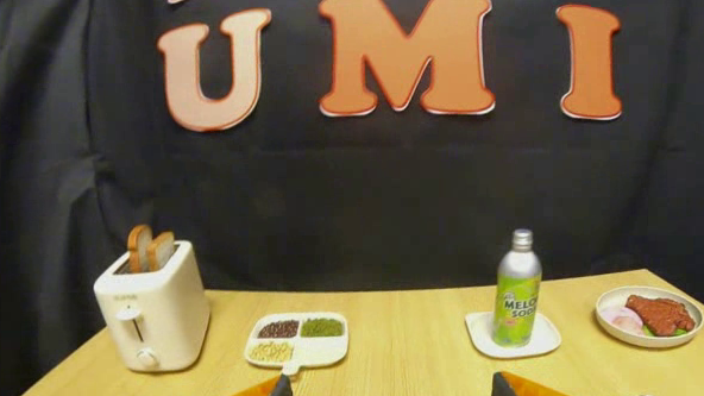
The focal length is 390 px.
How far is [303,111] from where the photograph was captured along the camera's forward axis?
0.80 metres

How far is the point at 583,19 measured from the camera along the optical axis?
2.170 ft

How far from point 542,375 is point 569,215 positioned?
1.546 ft

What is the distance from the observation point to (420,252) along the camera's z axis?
82.6 cm

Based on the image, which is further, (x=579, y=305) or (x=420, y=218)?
(x=420, y=218)

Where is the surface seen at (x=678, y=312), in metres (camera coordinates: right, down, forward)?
(0.510, 0.199, 0.428)

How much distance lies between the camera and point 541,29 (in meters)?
0.69

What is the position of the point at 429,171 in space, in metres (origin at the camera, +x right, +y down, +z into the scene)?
(0.159, -0.063, 0.789)

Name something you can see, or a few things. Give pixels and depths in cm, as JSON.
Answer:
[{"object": "green soda bottle", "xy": [519, 291], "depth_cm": 46.7}, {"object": "white toaster", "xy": [152, 305], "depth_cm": 45.5}]

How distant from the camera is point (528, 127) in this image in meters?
0.74

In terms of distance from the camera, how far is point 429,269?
2.725ft

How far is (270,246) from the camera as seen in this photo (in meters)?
0.88

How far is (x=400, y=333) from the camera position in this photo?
1.912ft

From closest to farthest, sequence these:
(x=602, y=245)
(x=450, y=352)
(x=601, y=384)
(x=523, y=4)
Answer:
(x=601, y=384) → (x=450, y=352) → (x=523, y=4) → (x=602, y=245)

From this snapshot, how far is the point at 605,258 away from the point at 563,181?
250 mm

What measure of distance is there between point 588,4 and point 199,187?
1.02 meters

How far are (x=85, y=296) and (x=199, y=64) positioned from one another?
2.399 feet

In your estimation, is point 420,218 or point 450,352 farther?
point 420,218
